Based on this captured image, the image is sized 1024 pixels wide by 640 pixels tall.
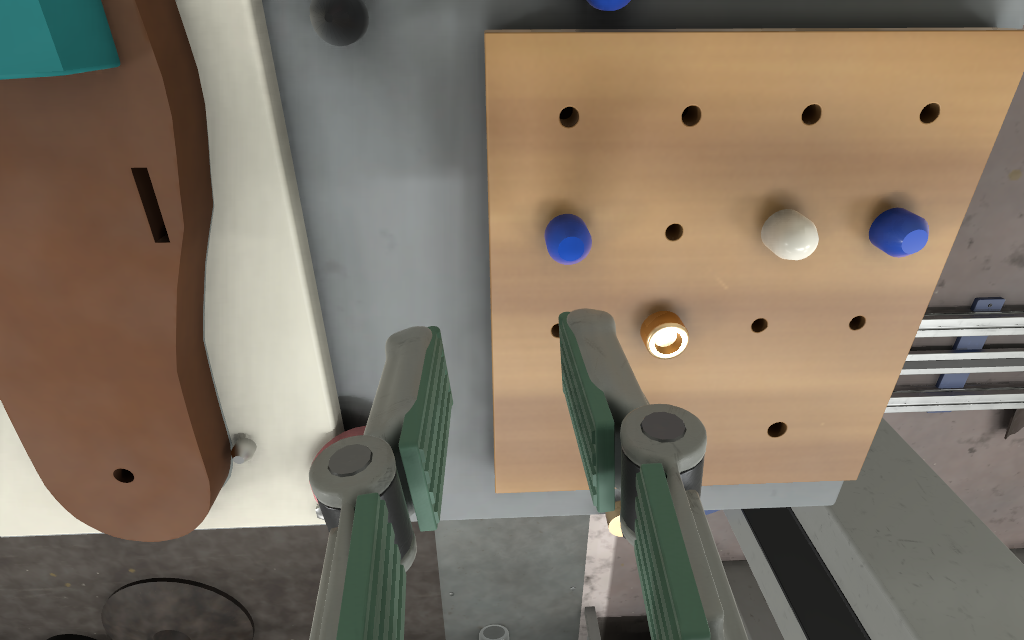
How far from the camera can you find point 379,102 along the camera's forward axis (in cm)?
17.4

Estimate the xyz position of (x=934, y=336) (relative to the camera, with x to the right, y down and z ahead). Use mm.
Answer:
(882, 34, 1179)

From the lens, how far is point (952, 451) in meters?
1.402

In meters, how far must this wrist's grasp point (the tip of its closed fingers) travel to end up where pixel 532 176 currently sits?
0.071

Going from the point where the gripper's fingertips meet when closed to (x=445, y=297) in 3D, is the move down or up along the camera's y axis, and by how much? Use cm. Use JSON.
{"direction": "up", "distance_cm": 2.6}

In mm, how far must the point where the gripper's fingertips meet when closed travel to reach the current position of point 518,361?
70

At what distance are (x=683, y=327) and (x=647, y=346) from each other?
0.014 meters

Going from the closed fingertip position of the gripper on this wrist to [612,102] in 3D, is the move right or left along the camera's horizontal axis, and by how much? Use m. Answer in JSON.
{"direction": "right", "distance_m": 0.030}

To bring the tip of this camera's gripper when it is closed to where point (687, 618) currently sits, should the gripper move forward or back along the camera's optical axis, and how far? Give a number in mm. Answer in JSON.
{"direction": "back", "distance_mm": 64}

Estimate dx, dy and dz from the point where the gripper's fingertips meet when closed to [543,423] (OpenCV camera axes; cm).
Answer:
(1.4, 2.3, 8.5)

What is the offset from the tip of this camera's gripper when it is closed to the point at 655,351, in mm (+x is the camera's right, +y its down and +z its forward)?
(51, -6, 59)

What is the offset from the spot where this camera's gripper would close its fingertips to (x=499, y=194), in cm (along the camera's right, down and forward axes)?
(-0.2, -5.6, 3.9)

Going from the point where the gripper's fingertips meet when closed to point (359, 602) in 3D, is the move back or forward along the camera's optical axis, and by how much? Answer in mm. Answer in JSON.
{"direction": "back", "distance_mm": 58}

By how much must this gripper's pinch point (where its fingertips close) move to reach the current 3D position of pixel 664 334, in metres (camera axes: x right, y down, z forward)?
(0.054, -0.012, 0.061)

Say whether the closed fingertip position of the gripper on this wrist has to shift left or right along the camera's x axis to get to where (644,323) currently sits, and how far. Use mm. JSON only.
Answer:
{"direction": "right", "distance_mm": 48}

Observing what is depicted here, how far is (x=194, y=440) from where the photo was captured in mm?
196

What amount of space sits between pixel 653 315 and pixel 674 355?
0.051 feet

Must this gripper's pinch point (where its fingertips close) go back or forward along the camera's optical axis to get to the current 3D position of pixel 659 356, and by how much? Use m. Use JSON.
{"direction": "forward", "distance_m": 0.061}

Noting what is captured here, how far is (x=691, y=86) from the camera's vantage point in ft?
0.529

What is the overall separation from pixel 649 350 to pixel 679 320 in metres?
0.014
